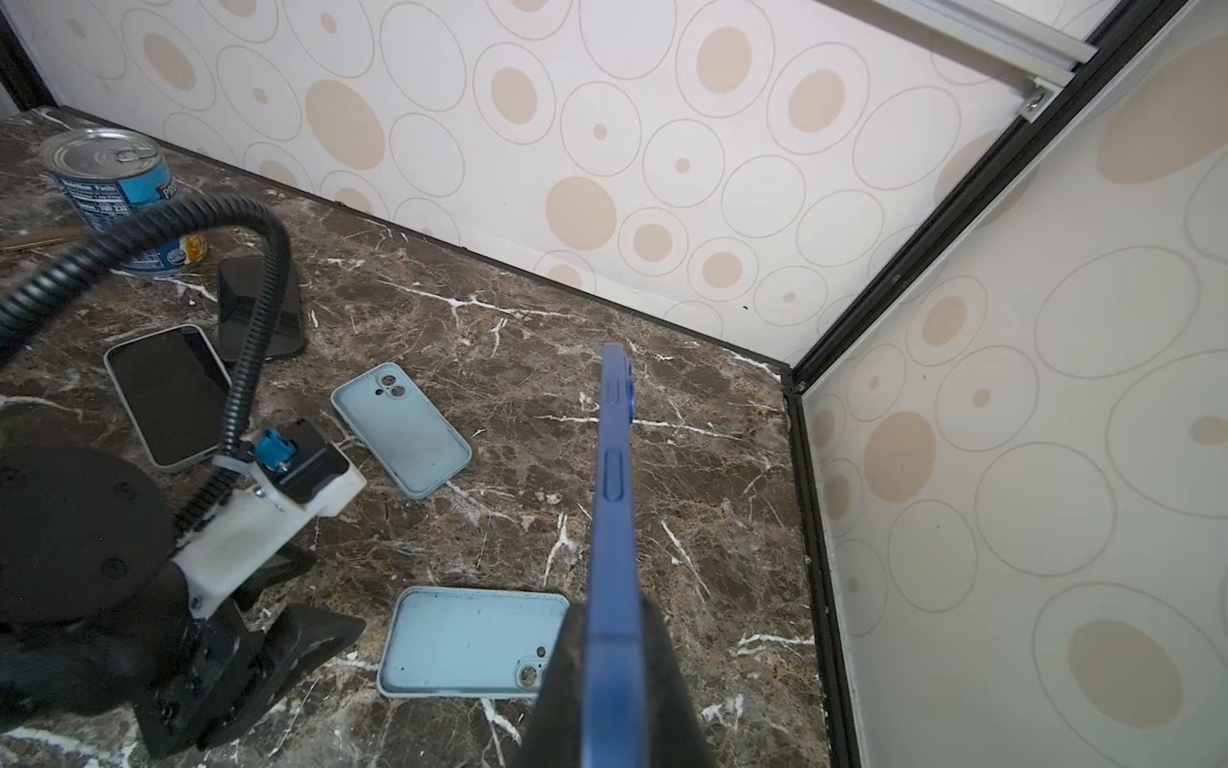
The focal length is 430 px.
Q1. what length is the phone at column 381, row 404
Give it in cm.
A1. 15.3 centimetres

